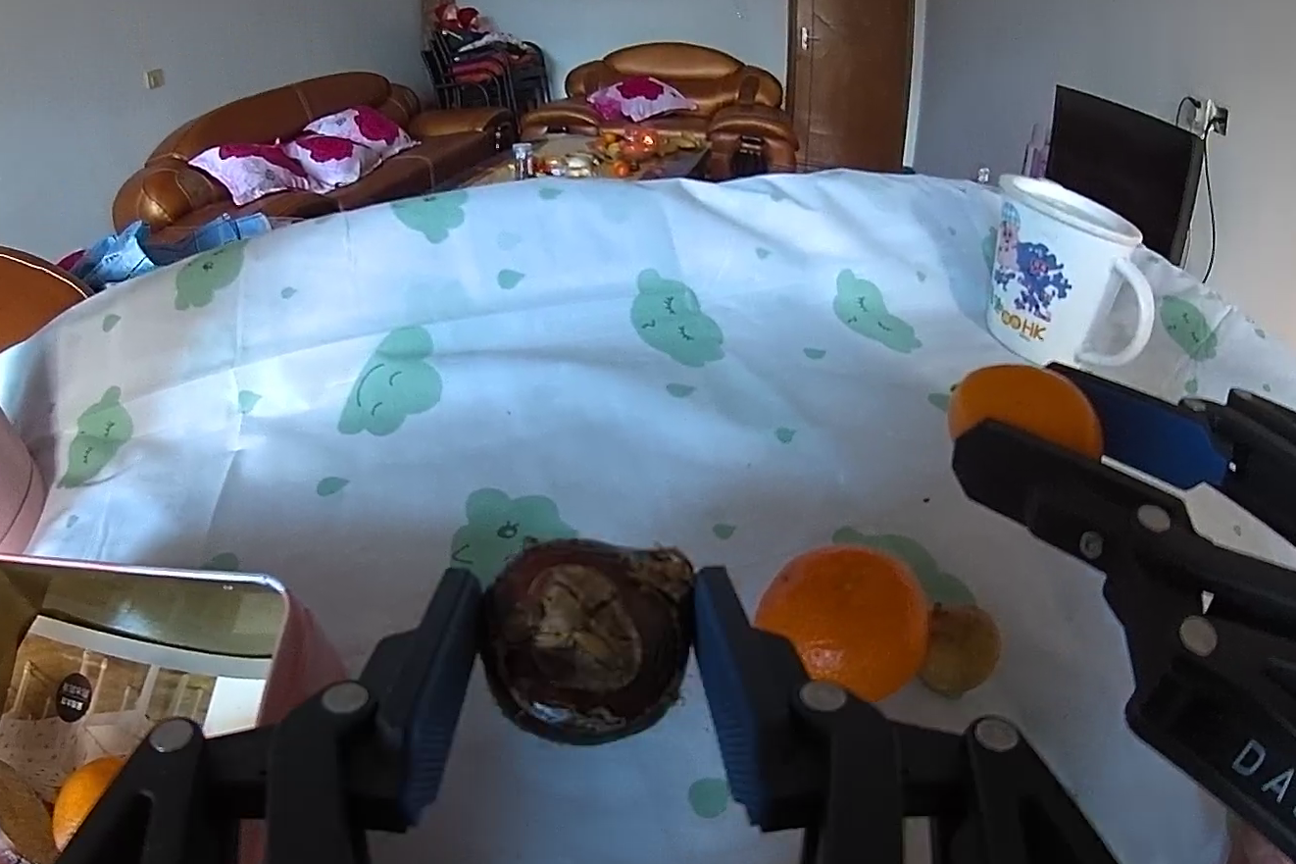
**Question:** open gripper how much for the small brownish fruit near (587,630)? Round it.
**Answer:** 4 cm

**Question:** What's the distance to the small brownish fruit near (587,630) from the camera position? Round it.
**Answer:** 10 cm

